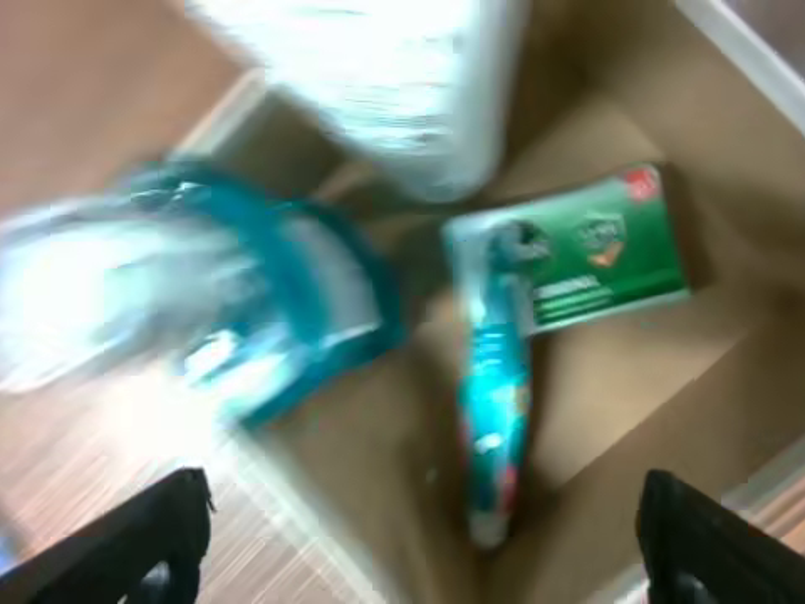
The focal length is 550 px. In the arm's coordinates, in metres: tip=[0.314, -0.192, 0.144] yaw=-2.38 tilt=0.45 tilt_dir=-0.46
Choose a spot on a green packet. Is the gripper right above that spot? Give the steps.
Green packet: pixel (596, 250)
Spot straight below the gripper: (476, 377)
Error right in the image ~ 0.047 m
Error up in the image ~ 0.052 m
Image right, in the arm's axes = (cos(yaw), sin(yaw)) = (cos(-2.38), sin(-2.38)) = (-0.724, -0.690)
Image up, in the arm's axes = (-sin(yaw), cos(yaw)) = (0.690, -0.724)
Move = error right * image right + error up * image up = 0.047 * (-0.724, -0.690) + 0.052 * (0.690, -0.724) = (0.002, -0.070) m
Goal = tip + move = (0.314, -0.192) + (0.002, -0.070) = (0.316, -0.262) m
Distance to move = sqrt(0.002**2 + (-0.070)**2) = 0.070 m
Lined up (within 0.02 m)? 0.070 >= 0.02, so no
